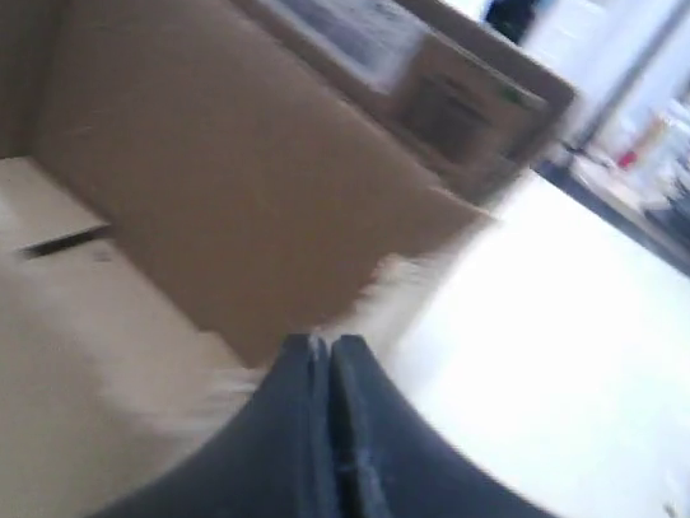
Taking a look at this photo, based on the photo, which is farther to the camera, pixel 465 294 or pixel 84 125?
pixel 465 294

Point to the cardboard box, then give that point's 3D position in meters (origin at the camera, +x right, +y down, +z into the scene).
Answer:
[210,195], at (-0.081, -0.039, 0.377)

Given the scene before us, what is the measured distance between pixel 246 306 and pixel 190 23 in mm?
167

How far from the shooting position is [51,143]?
43.9cm

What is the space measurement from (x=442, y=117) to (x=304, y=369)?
0.707 feet

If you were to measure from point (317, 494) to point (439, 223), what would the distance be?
241 mm

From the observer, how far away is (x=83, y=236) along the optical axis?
1.401 feet

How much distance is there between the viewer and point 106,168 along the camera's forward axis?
41.8cm

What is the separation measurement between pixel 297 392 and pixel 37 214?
1.271 ft

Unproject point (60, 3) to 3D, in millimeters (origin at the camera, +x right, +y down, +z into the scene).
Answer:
(-180, -162, 394)

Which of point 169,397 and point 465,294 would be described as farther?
point 465,294

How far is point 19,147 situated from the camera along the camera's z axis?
1.490 feet

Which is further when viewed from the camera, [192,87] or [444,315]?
[444,315]

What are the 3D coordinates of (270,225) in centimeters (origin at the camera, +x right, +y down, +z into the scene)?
(-4.3, -1.9, 35.8)

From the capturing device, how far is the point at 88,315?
1.248 feet

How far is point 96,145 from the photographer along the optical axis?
417mm

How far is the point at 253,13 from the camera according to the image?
327 mm

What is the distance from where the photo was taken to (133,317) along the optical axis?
15.48 inches
